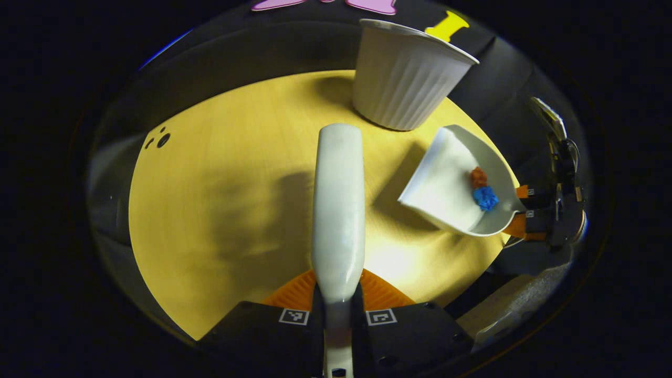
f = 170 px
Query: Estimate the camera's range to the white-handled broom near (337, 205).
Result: Estimated at 10.4 centimetres.
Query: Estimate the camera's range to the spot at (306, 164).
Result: Estimated at 21.5 centimetres.
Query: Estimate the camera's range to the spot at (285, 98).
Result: Estimated at 25.6 centimetres.
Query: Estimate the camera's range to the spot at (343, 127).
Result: Estimated at 12.2 centimetres.
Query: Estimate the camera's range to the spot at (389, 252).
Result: Estimated at 18.3 centimetres.
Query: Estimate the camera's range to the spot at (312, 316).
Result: Estimated at 6.5 centimetres.
